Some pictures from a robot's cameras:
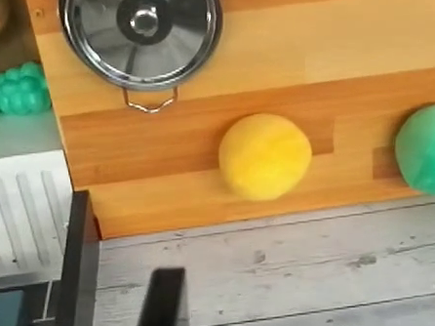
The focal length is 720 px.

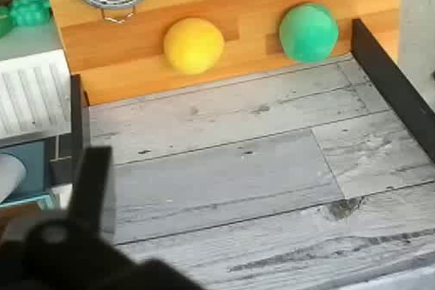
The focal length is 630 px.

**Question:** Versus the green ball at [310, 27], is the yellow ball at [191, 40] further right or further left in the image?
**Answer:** left

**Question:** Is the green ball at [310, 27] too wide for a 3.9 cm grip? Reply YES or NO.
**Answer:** YES

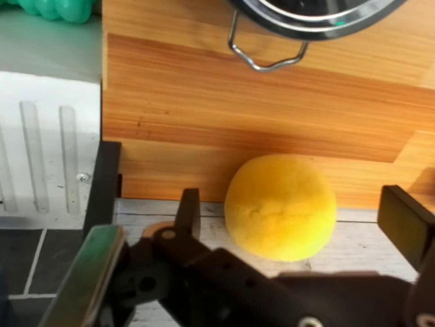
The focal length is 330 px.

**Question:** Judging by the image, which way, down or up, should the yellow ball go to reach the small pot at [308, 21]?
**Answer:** up

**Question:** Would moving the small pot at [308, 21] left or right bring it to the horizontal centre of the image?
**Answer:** left

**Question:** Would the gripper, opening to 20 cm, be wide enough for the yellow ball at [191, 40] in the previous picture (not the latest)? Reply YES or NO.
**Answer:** YES

